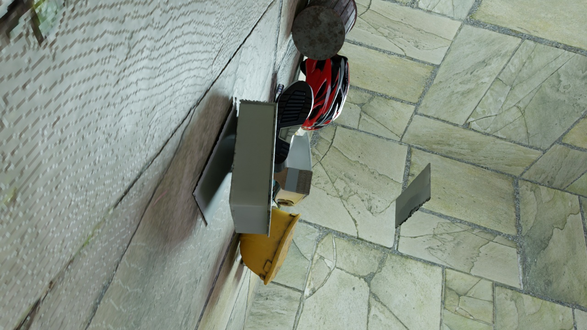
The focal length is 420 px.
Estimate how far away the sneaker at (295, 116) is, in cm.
108.3
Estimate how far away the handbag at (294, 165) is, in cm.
122.2
